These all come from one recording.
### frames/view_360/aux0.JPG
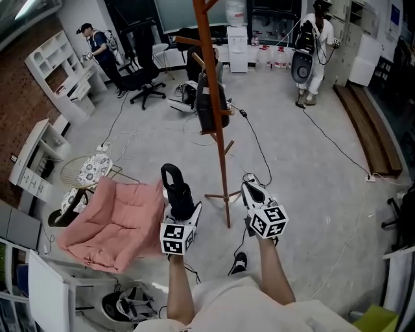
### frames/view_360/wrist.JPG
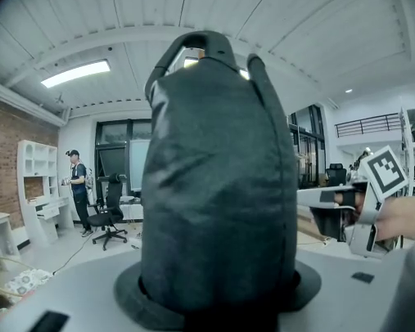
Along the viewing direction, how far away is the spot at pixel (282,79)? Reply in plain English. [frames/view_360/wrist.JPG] The depth is 1.62m.
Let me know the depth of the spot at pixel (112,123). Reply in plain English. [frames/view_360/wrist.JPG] Around 2.43m.
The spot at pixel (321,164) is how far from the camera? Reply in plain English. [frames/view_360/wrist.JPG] Close to 4.29m.
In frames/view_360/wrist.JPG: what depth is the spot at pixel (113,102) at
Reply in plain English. 2.11m or so.
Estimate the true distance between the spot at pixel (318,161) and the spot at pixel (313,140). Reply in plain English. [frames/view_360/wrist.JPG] 0.91m or so.
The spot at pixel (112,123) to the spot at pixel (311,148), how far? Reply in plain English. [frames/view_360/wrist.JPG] 6.56m or so.
